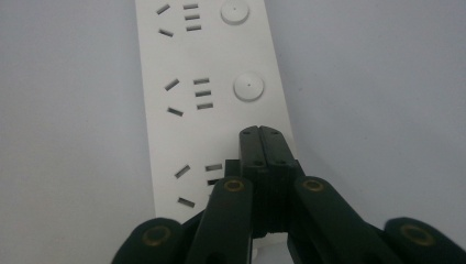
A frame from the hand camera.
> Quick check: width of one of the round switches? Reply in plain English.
The width across one of the round switches works out to 13mm.
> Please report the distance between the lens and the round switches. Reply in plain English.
From where the picture was taken, the round switches are about 112mm away.
